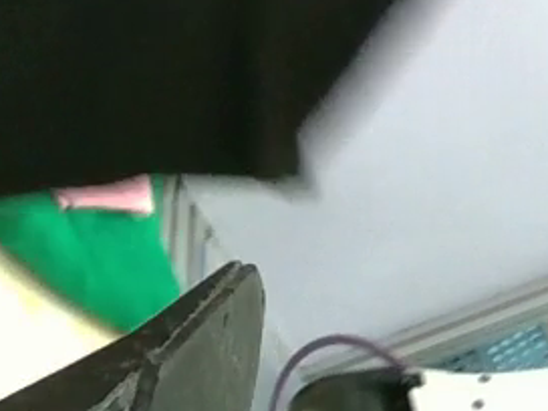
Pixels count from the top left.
Give the range difference of the point at [363, 283] relative to the point at [127, 283]. (Unit: inches) Number only. -> 12.8
Let me know the depth of the point at [414, 409]. (Unit: inches) Number only. -> 19.5
Measure the point at [508, 399] to the point at [140, 224], straight line. (Unit: inches) Number only. -> 10.1
